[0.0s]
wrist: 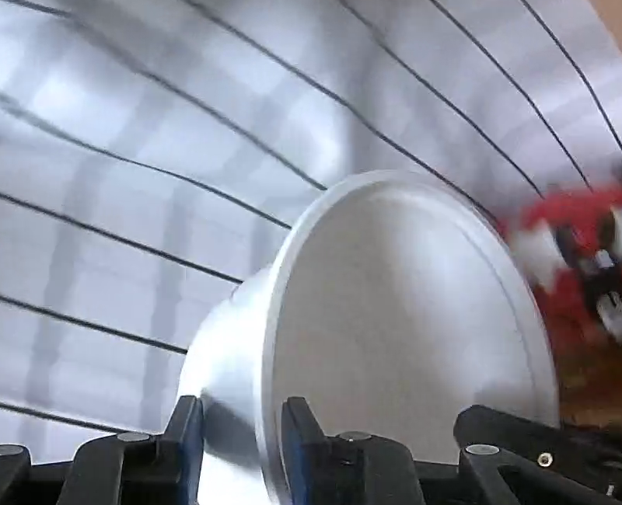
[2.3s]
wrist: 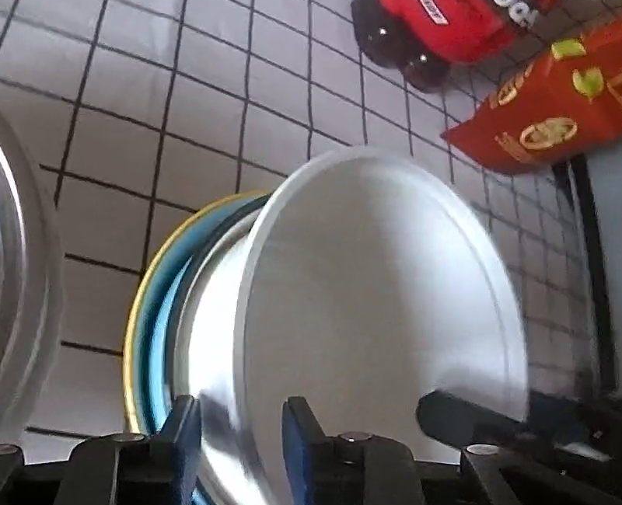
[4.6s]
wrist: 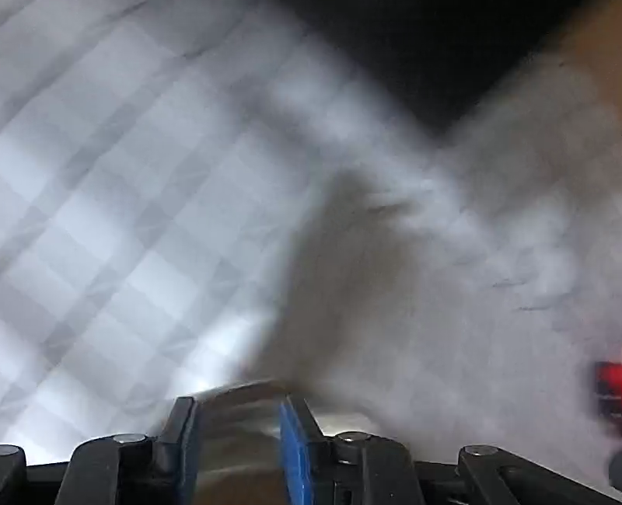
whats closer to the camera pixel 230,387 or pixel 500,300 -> pixel 230,387
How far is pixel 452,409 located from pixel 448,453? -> about 3.6 cm
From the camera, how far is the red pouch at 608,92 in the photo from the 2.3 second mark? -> about 36.6 cm
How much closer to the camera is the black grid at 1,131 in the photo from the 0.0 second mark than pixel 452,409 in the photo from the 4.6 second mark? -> 22.5 cm
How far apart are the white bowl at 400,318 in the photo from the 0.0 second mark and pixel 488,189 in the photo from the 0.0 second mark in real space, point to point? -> about 21.5 cm
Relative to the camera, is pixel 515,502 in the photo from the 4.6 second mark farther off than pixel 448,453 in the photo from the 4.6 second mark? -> no
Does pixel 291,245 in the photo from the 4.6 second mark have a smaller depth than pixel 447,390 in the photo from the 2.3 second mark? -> no
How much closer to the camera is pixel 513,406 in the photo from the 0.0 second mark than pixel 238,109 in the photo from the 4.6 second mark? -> 13.9 cm
